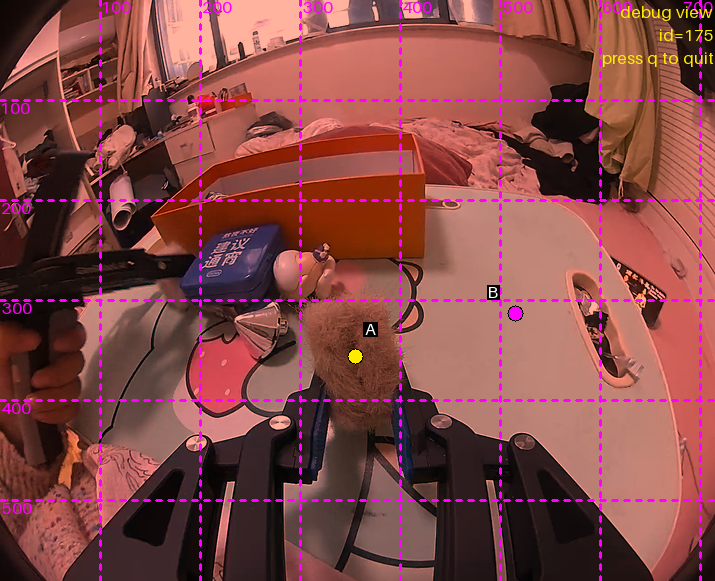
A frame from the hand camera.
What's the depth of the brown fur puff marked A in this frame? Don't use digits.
Ten centimetres

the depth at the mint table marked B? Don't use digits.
Fifteen centimetres

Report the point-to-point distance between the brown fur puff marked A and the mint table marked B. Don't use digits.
Eleven centimetres

